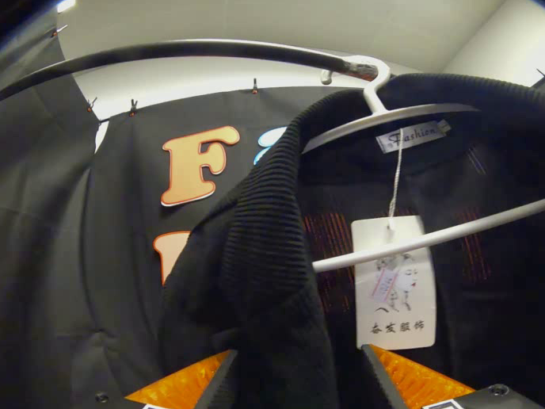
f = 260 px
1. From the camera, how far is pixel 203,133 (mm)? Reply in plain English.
The range from the camera to pixel 203,133 is 902 mm.
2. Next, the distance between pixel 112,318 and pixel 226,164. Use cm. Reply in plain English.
The segment joining pixel 112,318 and pixel 226,164 has a length of 68.7 cm.
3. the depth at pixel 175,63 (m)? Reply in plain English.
Pixel 175,63 has a depth from the camera of 1.298 m.
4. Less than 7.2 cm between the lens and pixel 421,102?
No
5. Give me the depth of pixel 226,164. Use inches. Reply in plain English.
The distance from the camera to pixel 226,164 is 32.9 in.
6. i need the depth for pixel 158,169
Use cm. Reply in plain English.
Measured from the camera, pixel 158,169 is 84.1 cm away.
